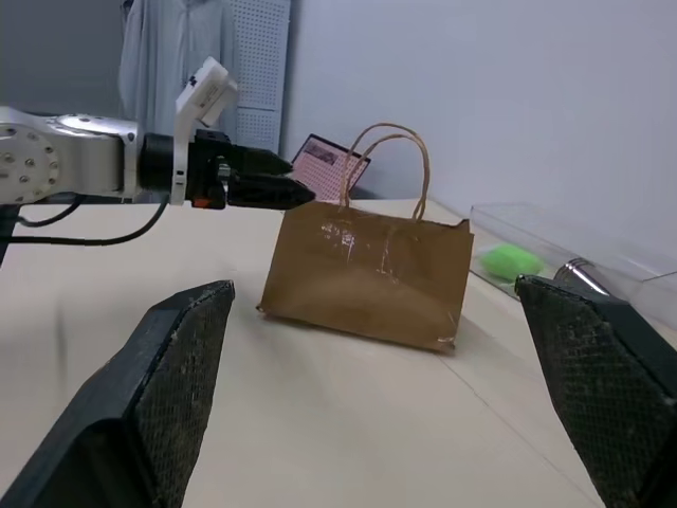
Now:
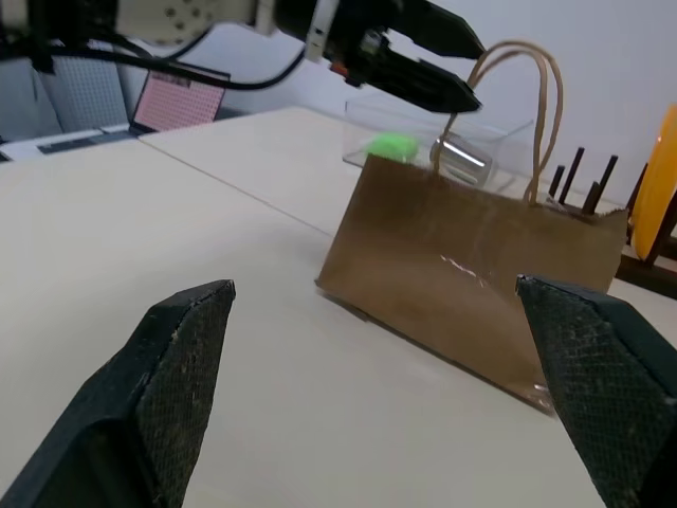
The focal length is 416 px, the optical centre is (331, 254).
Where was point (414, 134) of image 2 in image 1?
[538, 250]
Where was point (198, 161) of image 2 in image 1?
hidden
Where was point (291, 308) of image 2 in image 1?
[353, 411]
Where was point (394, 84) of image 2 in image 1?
moved
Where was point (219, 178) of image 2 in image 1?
hidden
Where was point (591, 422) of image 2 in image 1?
on the gripper
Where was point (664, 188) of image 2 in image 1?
out of view
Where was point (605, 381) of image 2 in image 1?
on the gripper
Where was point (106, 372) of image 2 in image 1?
on the gripper
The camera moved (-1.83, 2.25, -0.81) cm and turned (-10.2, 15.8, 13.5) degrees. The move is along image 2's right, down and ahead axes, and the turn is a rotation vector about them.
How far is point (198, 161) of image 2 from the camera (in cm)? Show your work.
Same point in image 1: hidden, so can't triangulate
Depth ≈ 58.5 cm
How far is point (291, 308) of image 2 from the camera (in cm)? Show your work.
Same point in image 1: (353, 411)
Lens distortion: small
Without the rotation = (353, 411) rotated by (10.2, -15.8, -13.5) degrees = (266, 337)
Disparity in y = 337 - 308 = 29 px
Pixels from centre = 337 - 254 = 83 px
Depth = (focal length * move down - pixels from centre * move ahead) / disparity = (416 * 2.25 - 83 * (-0.81)) / 29 = (936 - (-67.23)) / 29 = 1003.23 / 29 = 34.6 cm
